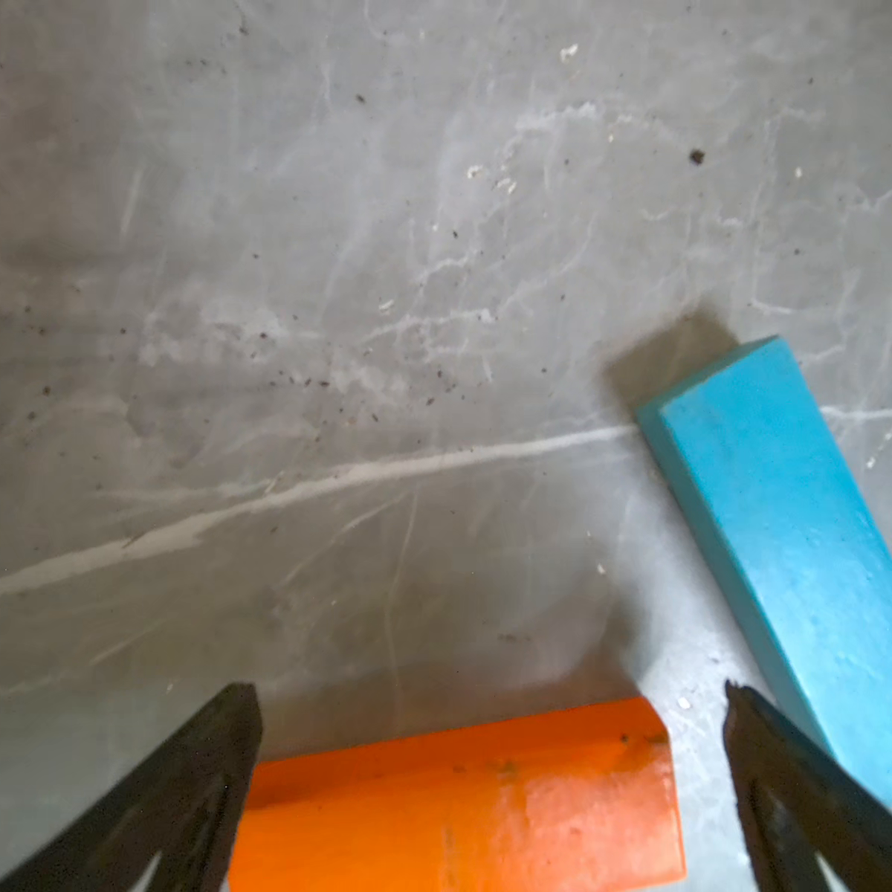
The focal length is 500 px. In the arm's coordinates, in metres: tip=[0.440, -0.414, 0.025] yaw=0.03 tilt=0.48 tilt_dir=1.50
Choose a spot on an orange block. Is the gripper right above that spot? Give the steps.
Orange block: pixel (456, 795)
Going straight down, the gripper lands at: (477, 677)
Gap right in the picture ≈ -0.004 m
Gap up in the picture ≈ -0.016 m
Picture right, in the arm's axes = (cos(yaw), sin(yaw)) = (cos(0.03), sin(0.03)) = (1.000, 0.030)
Picture up, in the arm's axes = (-sin(yaw), cos(yaw)) = (-0.030, 1.000)
Move = gap right × picture right + gap up × picture up = -0.004 × (1.000, 0.030) + (-0.016) × (-0.030, 1.000) = (-0.004, -0.016) m
New position = tip + move = (0.440, -0.414) + (-0.004, -0.016) = (0.436, -0.430) m
Distance to move = √((-0.004)² + (-0.016)²) = 0.016 m
Lined up (within 0.02 m)? 0.016 < 0.02, so yes
